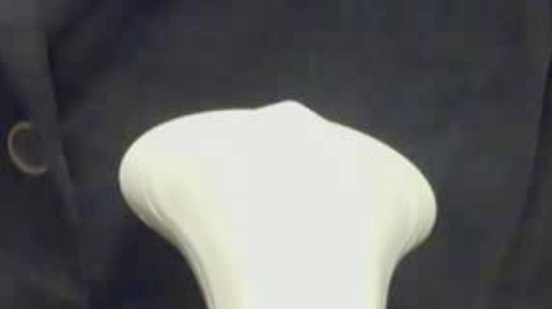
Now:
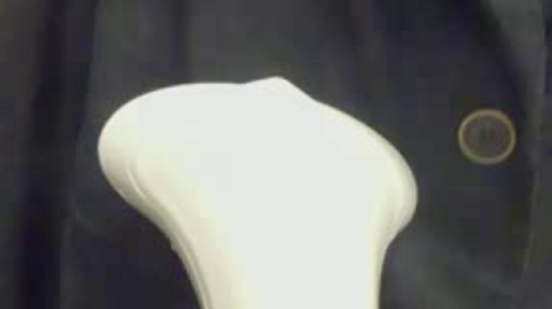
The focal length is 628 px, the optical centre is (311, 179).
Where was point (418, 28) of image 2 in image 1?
out of view
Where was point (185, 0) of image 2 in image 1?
out of view
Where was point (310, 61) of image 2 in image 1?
out of view
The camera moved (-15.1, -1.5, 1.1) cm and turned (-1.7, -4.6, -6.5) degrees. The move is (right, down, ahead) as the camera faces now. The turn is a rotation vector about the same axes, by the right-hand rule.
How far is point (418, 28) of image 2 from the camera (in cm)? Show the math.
Same point in image 1: out of view, so can't triangulate
Estimated depth ≈ 20.8 cm
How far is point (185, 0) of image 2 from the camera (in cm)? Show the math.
Same point in image 1: out of view, so can't triangulate
Estimated depth ≈ 20.9 cm
